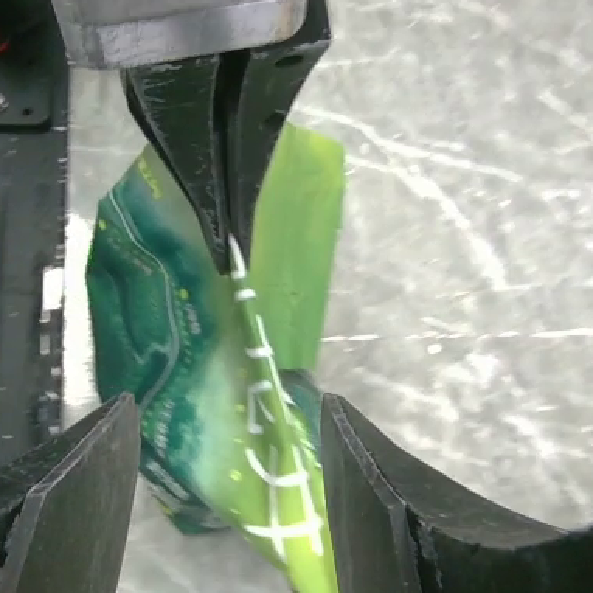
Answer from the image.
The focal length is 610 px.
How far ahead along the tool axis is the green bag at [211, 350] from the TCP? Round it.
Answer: About 8 centimetres.
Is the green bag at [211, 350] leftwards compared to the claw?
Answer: Yes.
